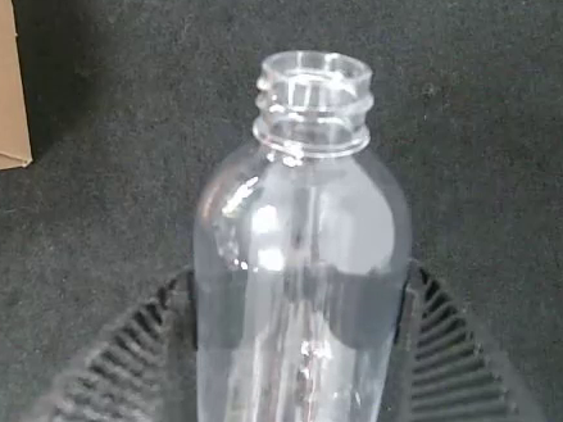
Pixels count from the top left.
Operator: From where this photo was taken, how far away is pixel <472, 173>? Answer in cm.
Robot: Its depth is about 21.5cm.
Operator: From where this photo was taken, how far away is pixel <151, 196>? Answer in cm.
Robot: Its depth is about 22.1cm.
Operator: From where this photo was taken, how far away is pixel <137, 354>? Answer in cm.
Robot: Its depth is about 10.4cm.
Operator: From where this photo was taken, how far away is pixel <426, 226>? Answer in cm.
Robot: Its depth is about 21.6cm.
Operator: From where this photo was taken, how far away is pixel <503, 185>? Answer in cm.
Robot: Its depth is about 21.5cm.
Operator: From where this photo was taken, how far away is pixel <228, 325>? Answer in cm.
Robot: Its depth is about 12.0cm.
